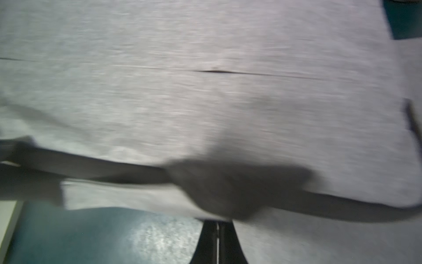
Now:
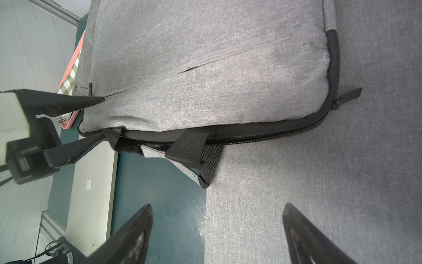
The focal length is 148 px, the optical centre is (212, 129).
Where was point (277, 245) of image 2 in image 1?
out of view
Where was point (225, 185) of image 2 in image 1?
hidden
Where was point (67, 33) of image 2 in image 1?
out of view
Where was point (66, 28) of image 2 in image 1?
out of view
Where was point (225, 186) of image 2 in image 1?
hidden
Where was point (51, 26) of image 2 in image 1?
out of view
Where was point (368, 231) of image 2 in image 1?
out of view
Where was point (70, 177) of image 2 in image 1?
out of view
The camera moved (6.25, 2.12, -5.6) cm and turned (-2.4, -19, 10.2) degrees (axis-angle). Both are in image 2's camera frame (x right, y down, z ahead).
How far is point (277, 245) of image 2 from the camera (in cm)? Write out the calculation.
In image 1: out of view, so can't triangulate
Depth ≈ 15.3 cm
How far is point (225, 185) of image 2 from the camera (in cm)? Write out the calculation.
In image 1: hidden, so can't triangulate
Depth ≈ 18.5 cm
